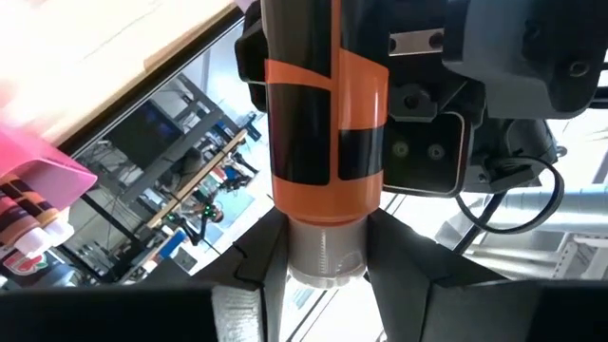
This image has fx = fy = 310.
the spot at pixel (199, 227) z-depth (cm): 319
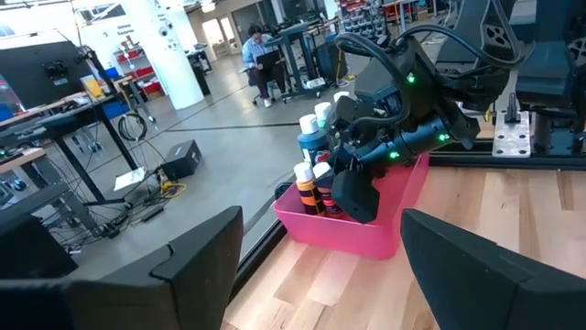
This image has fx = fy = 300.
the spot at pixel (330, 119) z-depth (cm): 37
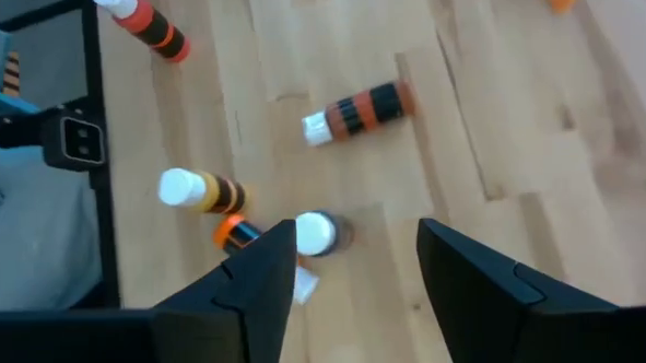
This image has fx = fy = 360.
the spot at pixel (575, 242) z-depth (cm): 28
